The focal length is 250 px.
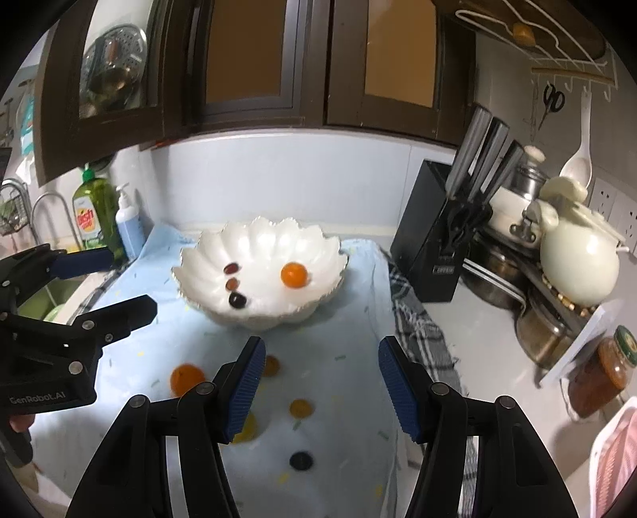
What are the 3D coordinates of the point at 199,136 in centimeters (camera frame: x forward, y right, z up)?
(41.4, -26.0, 29.3)

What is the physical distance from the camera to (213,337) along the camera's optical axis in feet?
1.027

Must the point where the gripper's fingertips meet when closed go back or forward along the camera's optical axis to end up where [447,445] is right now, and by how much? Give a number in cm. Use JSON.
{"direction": "back", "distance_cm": 8.1}

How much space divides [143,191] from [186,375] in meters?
0.447

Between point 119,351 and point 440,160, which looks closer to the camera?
point 119,351

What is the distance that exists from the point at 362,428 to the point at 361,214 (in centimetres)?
40.7

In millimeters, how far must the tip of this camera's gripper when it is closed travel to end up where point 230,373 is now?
57

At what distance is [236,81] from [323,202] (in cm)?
38.8

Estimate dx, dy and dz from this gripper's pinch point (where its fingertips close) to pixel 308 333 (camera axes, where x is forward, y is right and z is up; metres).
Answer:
(0.201, -0.020, -0.045)

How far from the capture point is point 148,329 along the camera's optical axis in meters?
0.304

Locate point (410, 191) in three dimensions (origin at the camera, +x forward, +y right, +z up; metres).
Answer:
(0.476, 0.186, 0.175)

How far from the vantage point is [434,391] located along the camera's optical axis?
2.80 inches

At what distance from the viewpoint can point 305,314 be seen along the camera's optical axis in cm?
30.7

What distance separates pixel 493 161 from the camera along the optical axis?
0.750 feet

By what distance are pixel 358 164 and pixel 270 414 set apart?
0.440 m

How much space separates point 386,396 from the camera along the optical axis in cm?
24.6

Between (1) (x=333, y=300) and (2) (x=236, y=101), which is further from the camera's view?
(2) (x=236, y=101)

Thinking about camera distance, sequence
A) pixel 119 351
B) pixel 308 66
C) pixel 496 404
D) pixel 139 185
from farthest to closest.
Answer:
pixel 139 185, pixel 308 66, pixel 119 351, pixel 496 404

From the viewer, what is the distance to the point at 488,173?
0.806 ft

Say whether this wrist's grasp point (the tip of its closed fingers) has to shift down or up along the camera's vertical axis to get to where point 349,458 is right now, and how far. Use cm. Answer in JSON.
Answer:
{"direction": "down", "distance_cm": 14.5}

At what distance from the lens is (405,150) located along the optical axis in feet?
1.390

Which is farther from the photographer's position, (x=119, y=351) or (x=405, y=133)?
(x=405, y=133)

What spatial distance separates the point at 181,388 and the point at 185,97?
1.839 ft

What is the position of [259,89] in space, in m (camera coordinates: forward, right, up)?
(0.454, -0.150, 0.442)

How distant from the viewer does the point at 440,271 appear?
371 millimetres

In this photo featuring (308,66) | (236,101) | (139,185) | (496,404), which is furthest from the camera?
(236,101)

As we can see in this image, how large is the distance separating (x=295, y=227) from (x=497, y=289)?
414 mm
